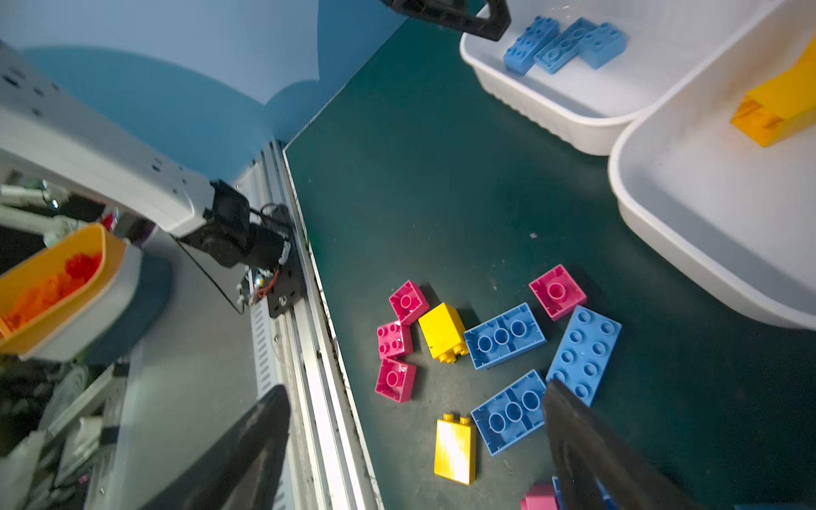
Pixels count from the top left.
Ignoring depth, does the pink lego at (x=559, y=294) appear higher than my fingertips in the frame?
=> Yes.
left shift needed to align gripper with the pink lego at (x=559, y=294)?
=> no
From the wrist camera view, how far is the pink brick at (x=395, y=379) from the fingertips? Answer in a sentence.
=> The pink brick at (x=395, y=379) lies roughly 21.7 centimeters from the fingertips.
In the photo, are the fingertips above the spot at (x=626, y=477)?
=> Yes.
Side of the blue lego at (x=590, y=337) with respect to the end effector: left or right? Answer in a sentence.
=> For alignment with the blue lego at (x=590, y=337), the direction of travel is right.
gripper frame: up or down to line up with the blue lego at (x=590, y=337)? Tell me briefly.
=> Shift down.
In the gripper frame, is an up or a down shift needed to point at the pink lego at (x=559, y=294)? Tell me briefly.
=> The gripper should go down.
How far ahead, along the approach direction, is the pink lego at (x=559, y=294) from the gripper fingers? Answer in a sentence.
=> Counting only the direction the gripper points, the pink lego at (x=559, y=294) is ahead of the jaw tips by 13.7 centimeters.
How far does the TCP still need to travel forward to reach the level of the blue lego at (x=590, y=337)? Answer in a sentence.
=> The approach depth from the fingertips to the blue lego at (x=590, y=337) is about 10.1 centimeters.
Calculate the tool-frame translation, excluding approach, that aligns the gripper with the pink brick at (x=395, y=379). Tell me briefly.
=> Move the gripper 1.3 centimeters left and 16.7 centimeters down.
